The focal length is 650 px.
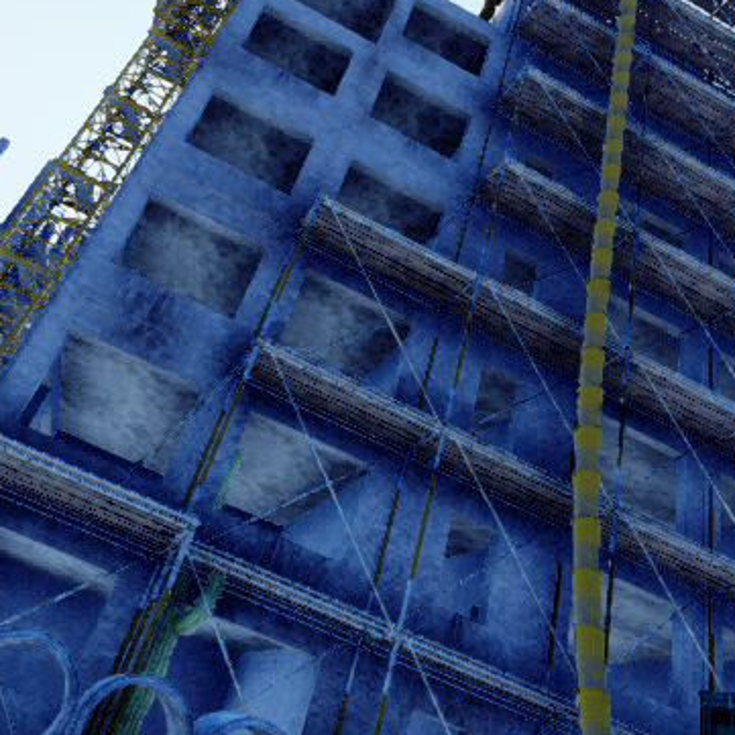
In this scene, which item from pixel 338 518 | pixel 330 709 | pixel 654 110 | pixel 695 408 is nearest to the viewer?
pixel 330 709

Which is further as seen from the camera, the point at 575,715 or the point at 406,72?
the point at 406,72

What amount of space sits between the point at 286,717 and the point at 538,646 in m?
5.40

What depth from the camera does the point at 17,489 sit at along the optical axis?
1033 cm

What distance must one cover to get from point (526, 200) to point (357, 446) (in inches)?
343

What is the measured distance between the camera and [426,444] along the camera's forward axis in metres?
13.9

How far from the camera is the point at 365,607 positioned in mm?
12636

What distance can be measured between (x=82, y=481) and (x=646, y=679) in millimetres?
19920

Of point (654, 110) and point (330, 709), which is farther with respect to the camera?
point (654, 110)

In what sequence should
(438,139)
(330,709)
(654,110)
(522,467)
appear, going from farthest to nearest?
(654,110) > (438,139) > (522,467) > (330,709)

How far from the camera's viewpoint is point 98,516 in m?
10.3

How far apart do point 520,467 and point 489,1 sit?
65.3ft

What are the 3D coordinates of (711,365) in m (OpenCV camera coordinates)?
(9.35, -0.03, 19.64)

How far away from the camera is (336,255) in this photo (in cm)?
1567

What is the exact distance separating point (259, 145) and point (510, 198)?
23.3ft

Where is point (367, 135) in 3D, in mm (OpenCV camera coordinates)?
(-109, -6364, 18194)

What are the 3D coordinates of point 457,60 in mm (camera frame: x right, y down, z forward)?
(2988, -10837, 23886)

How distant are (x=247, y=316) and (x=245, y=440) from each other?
134 inches

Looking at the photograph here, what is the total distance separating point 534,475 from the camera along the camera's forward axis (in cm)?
1348

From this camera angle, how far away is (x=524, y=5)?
2429 centimetres

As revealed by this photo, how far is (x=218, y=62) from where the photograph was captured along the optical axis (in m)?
17.0

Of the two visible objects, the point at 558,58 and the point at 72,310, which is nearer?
the point at 72,310

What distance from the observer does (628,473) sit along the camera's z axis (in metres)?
20.5
